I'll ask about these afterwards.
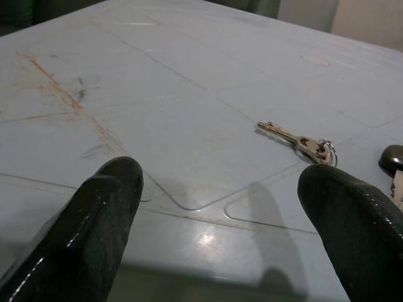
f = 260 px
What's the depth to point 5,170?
0.122 meters.

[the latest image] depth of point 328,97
0.296 meters.

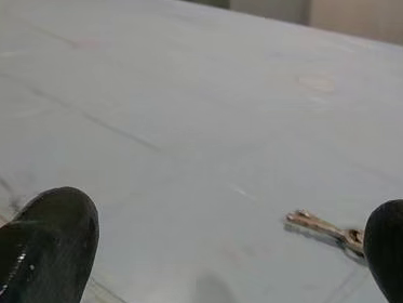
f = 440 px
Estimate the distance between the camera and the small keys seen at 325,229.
0.241 meters.

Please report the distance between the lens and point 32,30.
0.470 meters.

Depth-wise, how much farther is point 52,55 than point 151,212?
0.187 meters.

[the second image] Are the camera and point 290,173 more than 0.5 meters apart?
Nope.

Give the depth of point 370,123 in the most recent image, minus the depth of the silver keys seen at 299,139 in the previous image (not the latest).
0.228 meters.

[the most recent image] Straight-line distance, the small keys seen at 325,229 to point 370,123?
0.217 meters.

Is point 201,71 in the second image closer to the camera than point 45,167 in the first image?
Nope.

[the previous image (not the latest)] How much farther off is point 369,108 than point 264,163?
0.126 meters.

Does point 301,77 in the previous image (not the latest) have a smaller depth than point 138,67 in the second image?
Yep.

